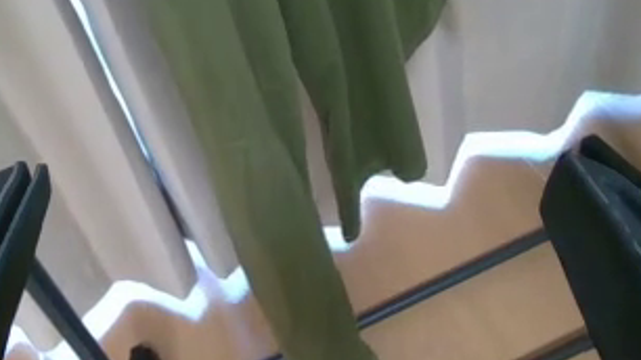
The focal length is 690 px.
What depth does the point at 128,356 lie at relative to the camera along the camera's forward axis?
37.07 inches

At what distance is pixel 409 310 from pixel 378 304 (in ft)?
0.142

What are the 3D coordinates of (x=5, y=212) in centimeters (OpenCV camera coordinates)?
(-7.6, 0.8, 15.8)

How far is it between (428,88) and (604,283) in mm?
742

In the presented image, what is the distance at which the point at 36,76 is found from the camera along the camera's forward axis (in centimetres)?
68.3

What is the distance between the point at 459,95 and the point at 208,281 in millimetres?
438

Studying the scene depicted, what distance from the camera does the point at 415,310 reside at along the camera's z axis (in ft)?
3.064

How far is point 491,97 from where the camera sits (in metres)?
0.949

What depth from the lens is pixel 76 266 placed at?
877 mm

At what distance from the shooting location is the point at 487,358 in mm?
875

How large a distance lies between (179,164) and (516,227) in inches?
19.48

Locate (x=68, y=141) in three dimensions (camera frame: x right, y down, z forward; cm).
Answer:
(-28.5, -4.4, 75.0)

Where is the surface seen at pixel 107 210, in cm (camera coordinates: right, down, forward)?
(-26.8, 3.8, 83.7)

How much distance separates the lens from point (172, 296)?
972 mm

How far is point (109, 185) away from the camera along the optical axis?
80.4 centimetres

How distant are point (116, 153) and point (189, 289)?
0.944ft

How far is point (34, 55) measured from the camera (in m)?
0.663
